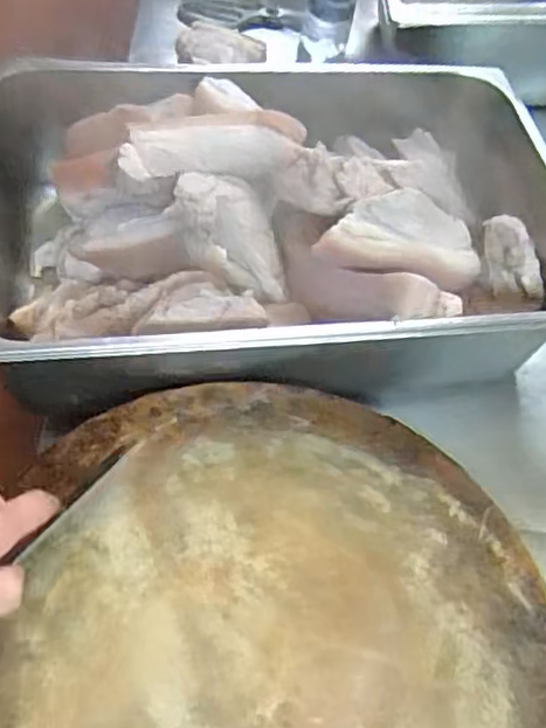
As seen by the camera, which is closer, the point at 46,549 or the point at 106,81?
the point at 46,549

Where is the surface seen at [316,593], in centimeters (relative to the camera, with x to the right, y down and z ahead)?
(2.9, 15.4, 50.5)

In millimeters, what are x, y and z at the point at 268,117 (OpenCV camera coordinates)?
(-4, -209, 603)

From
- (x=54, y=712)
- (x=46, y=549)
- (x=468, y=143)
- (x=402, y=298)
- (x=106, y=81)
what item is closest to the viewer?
(x=54, y=712)

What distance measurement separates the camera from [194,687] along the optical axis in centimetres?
46.6

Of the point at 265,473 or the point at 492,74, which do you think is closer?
the point at 265,473

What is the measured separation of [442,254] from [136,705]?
39.3cm

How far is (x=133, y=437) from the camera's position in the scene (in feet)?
1.782

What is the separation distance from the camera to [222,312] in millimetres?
550

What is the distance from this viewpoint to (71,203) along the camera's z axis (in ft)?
2.128

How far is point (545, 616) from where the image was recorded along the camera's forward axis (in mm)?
516

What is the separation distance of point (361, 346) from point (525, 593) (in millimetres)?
204

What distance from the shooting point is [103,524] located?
510 mm

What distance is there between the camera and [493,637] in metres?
0.501

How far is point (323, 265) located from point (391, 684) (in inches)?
11.92

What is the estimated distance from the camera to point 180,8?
38.36 inches

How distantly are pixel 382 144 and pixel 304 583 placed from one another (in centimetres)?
45.3

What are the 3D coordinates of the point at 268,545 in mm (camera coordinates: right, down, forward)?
(-4, 125, 518)

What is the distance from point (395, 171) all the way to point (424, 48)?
12.23 inches

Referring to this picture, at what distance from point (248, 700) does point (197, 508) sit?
12.6 cm

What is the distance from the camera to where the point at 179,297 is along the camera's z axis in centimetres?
56.2

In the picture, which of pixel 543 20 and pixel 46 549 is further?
pixel 543 20

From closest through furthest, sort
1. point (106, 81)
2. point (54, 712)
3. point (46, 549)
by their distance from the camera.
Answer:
point (54, 712)
point (46, 549)
point (106, 81)
